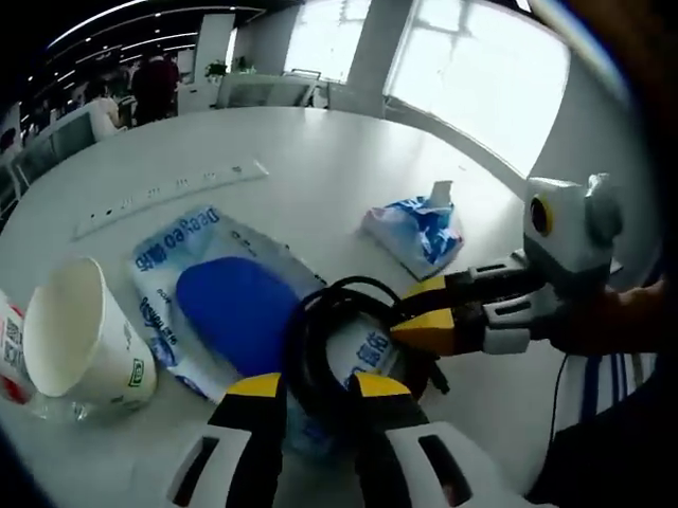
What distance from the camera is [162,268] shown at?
16.7cm

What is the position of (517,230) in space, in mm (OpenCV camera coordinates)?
(498, -101, 433)

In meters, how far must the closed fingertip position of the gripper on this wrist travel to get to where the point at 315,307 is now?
0.040

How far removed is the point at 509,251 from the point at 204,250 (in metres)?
0.501

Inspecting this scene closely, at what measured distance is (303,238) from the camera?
9.66 inches

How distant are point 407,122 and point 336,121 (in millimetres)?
1765

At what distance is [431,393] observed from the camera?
0.161m

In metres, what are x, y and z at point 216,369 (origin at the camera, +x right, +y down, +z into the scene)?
(-0.081, 0.073, 0.135)

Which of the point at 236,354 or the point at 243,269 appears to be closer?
the point at 236,354

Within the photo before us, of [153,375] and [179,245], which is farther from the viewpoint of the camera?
[179,245]

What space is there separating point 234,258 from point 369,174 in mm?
298

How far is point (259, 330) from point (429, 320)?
0.396 ft

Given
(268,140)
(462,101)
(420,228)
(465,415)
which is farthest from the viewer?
(462,101)

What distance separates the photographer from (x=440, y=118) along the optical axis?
5.220ft

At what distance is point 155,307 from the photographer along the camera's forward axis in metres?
0.150

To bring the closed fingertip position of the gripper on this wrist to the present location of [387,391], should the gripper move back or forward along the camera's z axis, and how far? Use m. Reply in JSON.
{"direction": "back", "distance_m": 0.040}

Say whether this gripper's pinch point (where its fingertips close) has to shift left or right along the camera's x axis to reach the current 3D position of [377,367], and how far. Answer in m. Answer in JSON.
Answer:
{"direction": "right", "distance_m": 0.036}

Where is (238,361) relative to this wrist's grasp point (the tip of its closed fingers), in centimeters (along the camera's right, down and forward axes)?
(-6.2, 1.6, 1.7)

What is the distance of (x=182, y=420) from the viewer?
0.367ft

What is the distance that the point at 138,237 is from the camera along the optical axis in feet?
0.665

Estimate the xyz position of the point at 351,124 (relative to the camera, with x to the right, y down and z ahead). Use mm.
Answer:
(69, -462, 611)

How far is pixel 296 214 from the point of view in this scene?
10.63 inches

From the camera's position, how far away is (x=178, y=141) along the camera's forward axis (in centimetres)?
38.8

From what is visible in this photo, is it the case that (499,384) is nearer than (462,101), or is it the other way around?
(499,384)

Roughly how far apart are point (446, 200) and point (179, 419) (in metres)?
0.354

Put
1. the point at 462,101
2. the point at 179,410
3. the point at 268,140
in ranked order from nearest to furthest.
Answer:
the point at 179,410 → the point at 268,140 → the point at 462,101

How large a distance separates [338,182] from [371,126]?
1.575 ft
